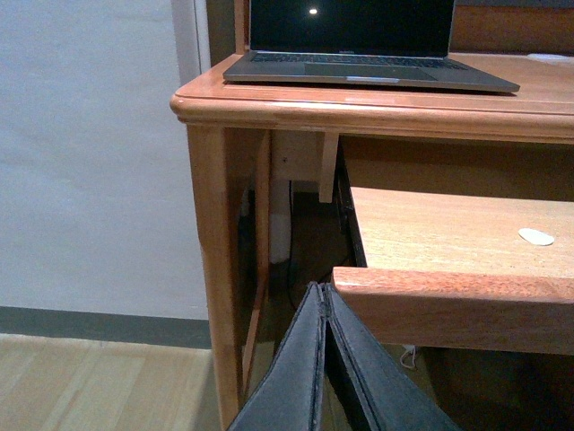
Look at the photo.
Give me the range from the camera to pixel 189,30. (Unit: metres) Roughly 0.583 m from the viewpoint.
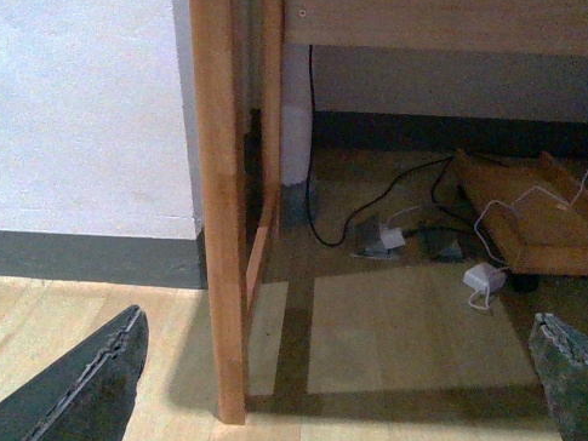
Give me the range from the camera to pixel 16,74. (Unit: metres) Roughly 0.704 m from the viewpoint.
